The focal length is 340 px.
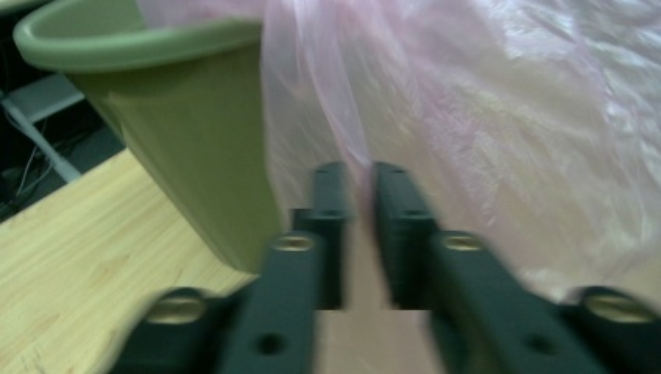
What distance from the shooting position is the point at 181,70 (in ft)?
0.487

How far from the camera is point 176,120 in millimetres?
170

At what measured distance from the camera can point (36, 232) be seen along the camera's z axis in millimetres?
357

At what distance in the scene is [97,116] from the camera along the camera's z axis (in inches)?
75.26

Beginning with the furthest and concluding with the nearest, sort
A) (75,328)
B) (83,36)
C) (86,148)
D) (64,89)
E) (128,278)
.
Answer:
(86,148) → (64,89) → (128,278) → (75,328) → (83,36)

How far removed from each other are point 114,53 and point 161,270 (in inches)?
8.46

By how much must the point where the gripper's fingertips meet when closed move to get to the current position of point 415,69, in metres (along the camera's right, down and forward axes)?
(0.026, -0.056, 0.026)

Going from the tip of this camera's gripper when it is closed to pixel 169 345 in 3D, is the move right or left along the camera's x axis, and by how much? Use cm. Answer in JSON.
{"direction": "left", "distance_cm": 3.4}

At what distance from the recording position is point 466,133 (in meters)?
0.143

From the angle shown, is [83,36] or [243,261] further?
[243,261]

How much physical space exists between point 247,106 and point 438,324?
5.31 inches

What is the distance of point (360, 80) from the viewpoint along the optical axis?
0.127m

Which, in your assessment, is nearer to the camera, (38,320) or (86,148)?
(38,320)

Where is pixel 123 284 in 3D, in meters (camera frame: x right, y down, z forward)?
(-0.179, 0.084, 0.291)

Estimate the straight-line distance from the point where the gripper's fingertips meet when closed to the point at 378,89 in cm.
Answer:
4.8

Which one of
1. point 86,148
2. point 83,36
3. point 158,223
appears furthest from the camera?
point 86,148

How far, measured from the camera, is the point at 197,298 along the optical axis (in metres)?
0.061

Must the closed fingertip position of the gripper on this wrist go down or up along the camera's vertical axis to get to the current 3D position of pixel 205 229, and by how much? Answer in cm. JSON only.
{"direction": "down", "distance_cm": 2.4}

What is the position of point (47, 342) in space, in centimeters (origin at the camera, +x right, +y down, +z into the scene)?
(-21.9, 12.0, 25.9)

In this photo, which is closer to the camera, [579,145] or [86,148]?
[579,145]

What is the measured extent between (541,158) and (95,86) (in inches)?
8.24

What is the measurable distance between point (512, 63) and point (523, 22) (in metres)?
0.022

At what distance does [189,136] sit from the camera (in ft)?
0.584

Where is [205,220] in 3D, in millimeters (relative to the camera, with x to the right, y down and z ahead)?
(-89, 24, 240)

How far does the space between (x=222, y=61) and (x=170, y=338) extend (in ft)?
0.414

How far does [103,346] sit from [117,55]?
0.224 meters

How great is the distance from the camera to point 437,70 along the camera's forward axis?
0.142 meters
